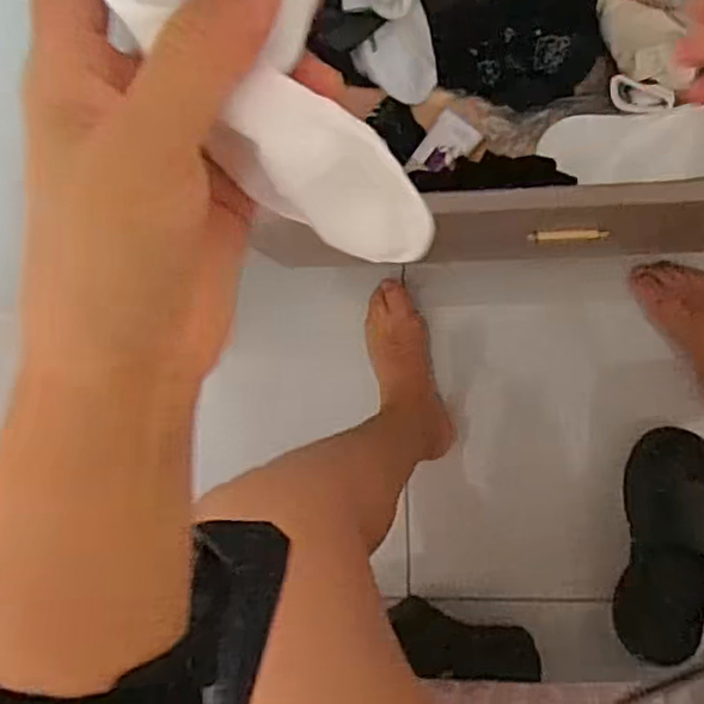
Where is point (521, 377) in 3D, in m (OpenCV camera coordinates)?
(0.330, 0.047, 1.388)

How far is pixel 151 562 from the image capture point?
217 millimetres

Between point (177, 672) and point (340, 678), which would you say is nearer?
point (177, 672)

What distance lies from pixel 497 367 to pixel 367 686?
99.8cm

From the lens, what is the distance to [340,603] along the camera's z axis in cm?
47.1

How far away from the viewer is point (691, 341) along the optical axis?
792mm

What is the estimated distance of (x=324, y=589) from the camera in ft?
1.539

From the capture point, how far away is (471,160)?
0.701 m

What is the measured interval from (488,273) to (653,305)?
1.806ft

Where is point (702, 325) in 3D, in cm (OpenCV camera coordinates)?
(39.1, -2.9, 78.0)

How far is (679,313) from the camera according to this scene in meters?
0.798

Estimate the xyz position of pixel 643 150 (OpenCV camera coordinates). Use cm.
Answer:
(28.4, -19.7, 67.7)

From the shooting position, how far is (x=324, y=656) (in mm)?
455

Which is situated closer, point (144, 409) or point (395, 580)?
point (144, 409)

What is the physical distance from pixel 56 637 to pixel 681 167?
652 millimetres

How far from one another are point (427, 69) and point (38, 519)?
0.645 metres

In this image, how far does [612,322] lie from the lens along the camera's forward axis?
50.27 inches

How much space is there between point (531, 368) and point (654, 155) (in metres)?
0.742

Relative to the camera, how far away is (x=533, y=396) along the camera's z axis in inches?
54.64

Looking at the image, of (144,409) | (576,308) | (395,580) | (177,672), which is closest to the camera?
(144,409)

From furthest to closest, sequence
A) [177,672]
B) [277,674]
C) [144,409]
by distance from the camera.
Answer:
[277,674] > [177,672] > [144,409]

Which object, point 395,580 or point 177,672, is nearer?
point 177,672

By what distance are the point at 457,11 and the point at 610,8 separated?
0.489ft
